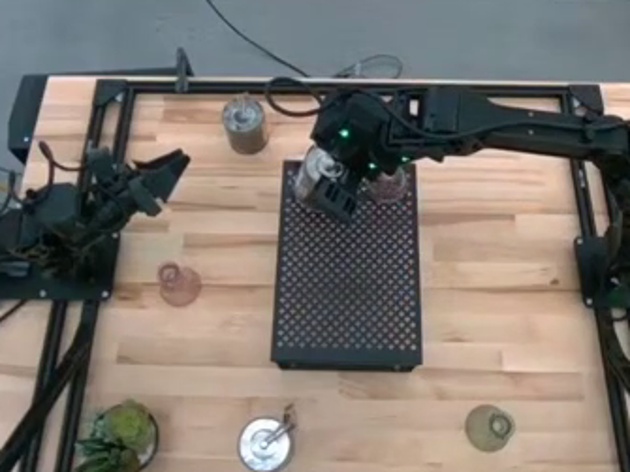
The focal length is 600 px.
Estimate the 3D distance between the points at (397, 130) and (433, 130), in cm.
4.3
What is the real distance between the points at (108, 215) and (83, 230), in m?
0.039
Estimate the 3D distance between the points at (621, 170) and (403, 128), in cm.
24.7
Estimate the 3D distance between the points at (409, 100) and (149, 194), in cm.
38.3
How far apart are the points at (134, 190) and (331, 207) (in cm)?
27.5
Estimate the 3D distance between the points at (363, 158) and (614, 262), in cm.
44.1
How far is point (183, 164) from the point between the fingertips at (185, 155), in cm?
3.8
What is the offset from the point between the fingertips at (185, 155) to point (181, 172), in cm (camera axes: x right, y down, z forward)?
0.3, 2.6, -3.6
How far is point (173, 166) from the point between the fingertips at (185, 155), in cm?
4.7
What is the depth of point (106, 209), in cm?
86.6
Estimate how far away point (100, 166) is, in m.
0.856
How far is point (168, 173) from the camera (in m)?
0.881
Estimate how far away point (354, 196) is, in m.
0.779
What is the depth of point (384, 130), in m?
0.684
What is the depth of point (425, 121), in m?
0.657
